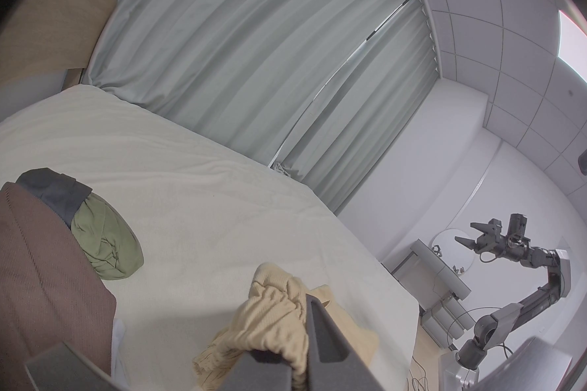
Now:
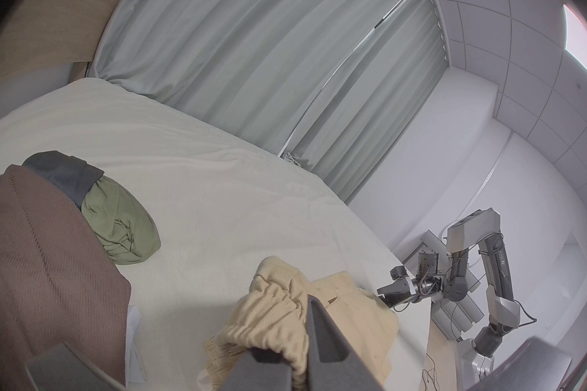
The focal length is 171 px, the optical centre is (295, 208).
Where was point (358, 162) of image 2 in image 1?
[348, 172]
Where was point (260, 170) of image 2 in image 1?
[247, 182]
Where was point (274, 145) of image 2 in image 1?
[265, 156]
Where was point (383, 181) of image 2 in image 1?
[373, 191]
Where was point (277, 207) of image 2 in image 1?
[262, 221]
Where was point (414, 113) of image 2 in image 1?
[404, 124]
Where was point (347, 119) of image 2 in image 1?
[338, 130]
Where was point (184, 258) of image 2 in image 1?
[166, 274]
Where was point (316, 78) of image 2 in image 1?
[307, 90]
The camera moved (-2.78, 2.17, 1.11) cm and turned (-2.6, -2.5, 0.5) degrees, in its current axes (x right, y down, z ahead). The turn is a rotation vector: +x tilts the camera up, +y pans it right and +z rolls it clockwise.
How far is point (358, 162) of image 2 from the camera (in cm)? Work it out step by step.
In image 1: (348, 172)
Lens distortion: small
With the camera's turn undone = (348, 172) rotated by (2.6, 2.5, -0.5) degrees = (357, 163)
Disparity in x = 357 - 358 = -1 px, too small to triangulate
Depth ≈ 187.8 cm
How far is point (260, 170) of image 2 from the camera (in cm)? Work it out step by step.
In image 1: (247, 182)
Lens distortion: small
With the camera's turn undone = (247, 182) rotated by (2.6, 2.5, -0.5) degrees = (254, 175)
Disparity in x = 254 - 260 = -6 px, too small to triangulate
Depth ≈ 77.9 cm
